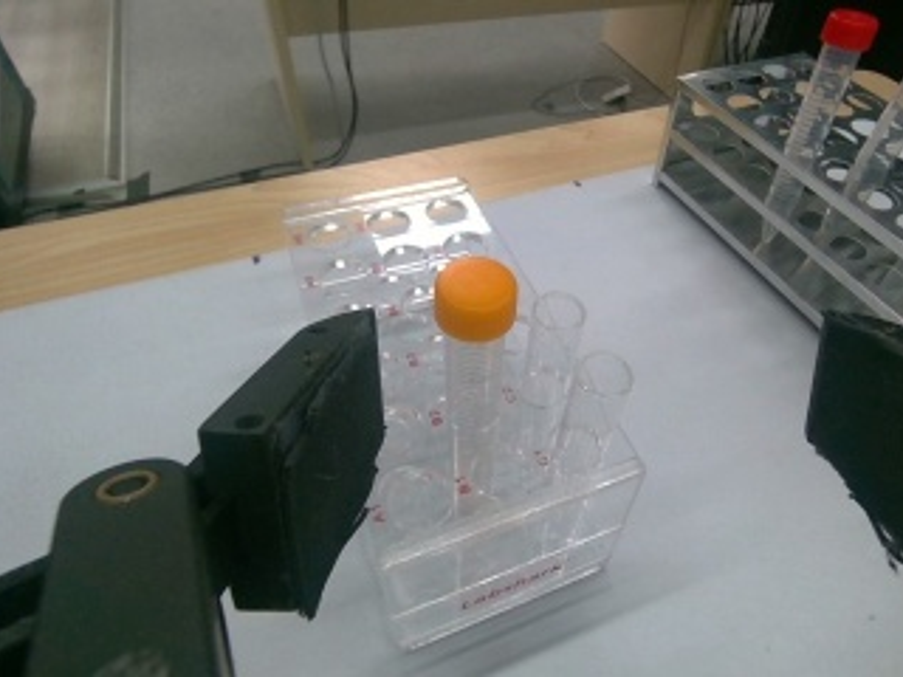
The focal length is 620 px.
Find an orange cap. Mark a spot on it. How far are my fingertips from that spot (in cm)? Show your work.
Where the fingertips would meet: at (587, 349), depth ≈ 11.2 cm
Orange cap: at (478, 280), depth ≈ 15.2 cm
Ahead = object depth - fingertip depth = 15.2 - 11.2 = 4.0 cm
Right of the fingertips ≈ -2.3 cm
Down from the fingertips ≈ -1.6 cm
Total distance = sqrt(ahead^2 + right^2 + down^2) = sqrt(4.0^2 + (-2.3)^2 + (-1.6)^2) = 4.9 cm
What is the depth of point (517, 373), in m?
0.199
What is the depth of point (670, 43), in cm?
183.5
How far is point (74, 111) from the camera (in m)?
1.696
